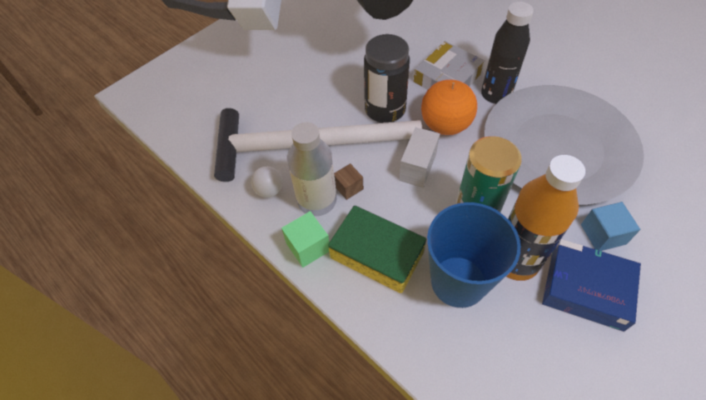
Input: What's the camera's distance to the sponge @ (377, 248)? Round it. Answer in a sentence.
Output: I'd say 56 centimetres.
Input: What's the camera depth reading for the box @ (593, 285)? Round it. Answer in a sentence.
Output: The depth is 53 centimetres.
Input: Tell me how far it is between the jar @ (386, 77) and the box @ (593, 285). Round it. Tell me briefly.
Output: approx 34 centimetres
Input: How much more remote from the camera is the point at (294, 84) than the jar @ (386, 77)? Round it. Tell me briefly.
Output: 13 centimetres farther.
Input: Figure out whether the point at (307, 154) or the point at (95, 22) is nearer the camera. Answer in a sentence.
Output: The closer one is the point at (307, 154).
